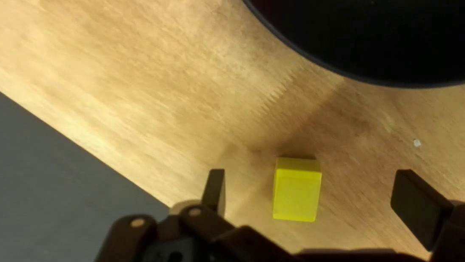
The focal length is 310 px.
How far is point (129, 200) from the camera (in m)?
0.232
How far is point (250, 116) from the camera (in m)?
0.199
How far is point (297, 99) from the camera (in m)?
0.192
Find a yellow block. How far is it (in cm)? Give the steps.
Position in the image: (297, 196)
Edges: (294, 220), (299, 158)
Apparent size = sqrt((299 - 294)**2 + (220 - 158)**2) = 62 px
Real size ~ 4.0 cm
Distance from the camera = focal length * real size / apparent size = 310 * 4.0 / 62 = 20.0 cm
